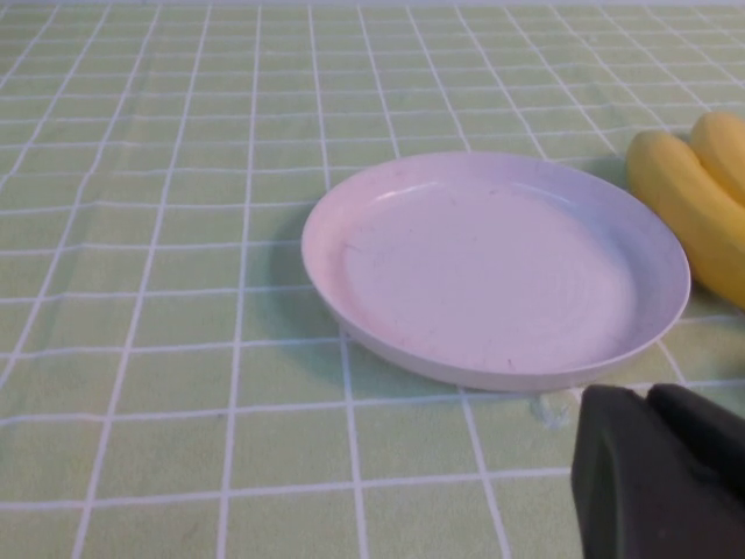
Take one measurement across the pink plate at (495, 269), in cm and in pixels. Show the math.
Actual size ≈ 18.2 cm
Opposite edges: (301, 247), (689, 296)
Apparent size = √((689 - 301)² + (296 - 247)²) = 391 px
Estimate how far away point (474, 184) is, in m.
0.427
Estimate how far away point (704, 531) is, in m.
0.070
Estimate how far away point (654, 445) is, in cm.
9.0
